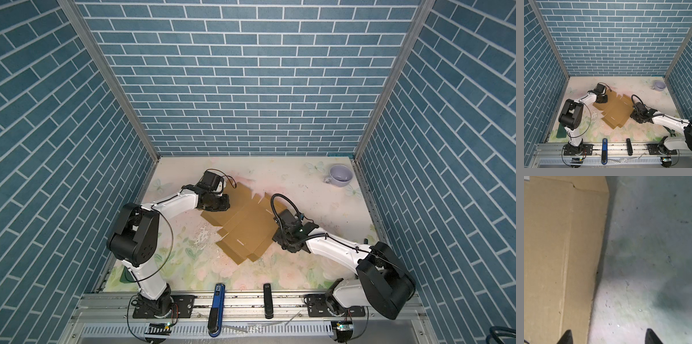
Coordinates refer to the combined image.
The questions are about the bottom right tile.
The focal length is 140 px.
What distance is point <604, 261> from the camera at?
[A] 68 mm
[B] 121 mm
B
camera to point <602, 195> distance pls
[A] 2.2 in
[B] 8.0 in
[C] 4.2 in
C
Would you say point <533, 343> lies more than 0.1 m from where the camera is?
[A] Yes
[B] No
A
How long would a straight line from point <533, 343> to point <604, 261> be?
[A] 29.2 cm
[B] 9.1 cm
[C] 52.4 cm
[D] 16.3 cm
D
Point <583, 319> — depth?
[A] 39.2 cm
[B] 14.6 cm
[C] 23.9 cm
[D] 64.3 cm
B
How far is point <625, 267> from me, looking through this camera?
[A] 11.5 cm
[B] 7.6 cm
A
